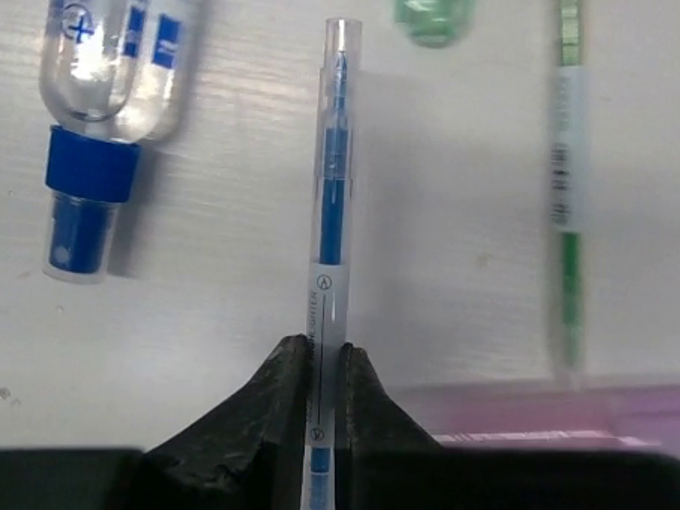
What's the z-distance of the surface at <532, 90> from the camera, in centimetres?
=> I'd say 17.9 cm.
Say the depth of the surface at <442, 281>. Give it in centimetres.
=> The depth is 18.8 cm.
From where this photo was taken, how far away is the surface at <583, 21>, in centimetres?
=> Roughly 17.6 cm.
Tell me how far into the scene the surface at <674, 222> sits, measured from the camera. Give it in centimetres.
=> The surface at <674, 222> sits about 18.7 cm away.
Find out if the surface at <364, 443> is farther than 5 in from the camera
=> No.
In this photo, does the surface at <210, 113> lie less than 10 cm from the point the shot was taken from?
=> No.
